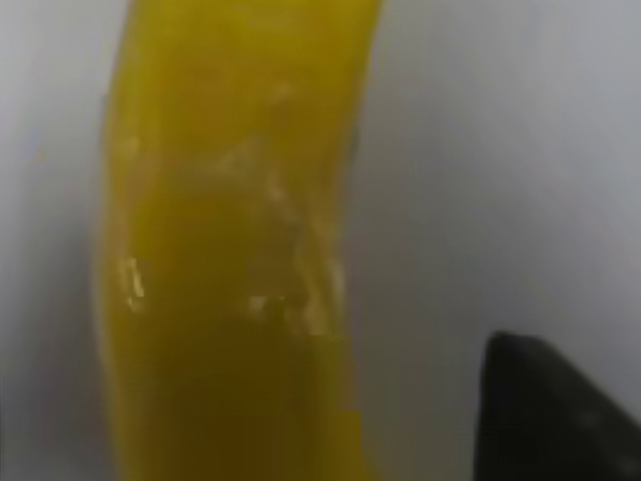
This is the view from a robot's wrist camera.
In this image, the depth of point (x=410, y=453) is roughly 7 inches.
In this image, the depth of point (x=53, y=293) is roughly 7 inches.
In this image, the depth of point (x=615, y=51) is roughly 7 inches.
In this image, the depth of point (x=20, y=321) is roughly 7 inches.
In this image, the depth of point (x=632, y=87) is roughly 7 inches.
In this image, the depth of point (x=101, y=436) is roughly 7 inches.
